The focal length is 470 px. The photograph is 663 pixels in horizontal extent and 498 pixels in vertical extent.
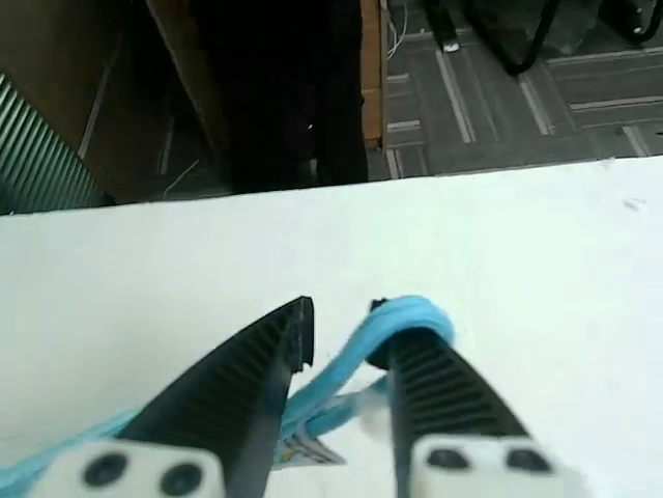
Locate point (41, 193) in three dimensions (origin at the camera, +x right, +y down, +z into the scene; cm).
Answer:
(-71.0, -13.2, 110.5)

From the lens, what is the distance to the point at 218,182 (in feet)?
5.205

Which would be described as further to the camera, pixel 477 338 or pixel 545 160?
pixel 545 160

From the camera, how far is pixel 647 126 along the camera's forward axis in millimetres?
1608

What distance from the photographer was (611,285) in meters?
0.414

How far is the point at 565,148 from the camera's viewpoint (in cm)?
157.6

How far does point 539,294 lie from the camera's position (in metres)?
0.414

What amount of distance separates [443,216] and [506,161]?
47.64 inches

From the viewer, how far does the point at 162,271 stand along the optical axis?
1.495ft

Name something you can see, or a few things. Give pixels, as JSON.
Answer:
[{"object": "strap", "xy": [410, 316]}]

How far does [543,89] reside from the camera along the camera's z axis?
5.734 ft

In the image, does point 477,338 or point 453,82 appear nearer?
point 477,338

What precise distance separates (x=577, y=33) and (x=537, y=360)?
1.941 m

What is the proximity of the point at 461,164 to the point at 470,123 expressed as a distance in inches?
8.05

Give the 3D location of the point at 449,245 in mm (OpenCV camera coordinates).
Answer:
(103, -4, 449)

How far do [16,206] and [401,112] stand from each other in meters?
1.247

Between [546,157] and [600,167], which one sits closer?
[600,167]

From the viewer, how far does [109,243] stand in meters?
0.480
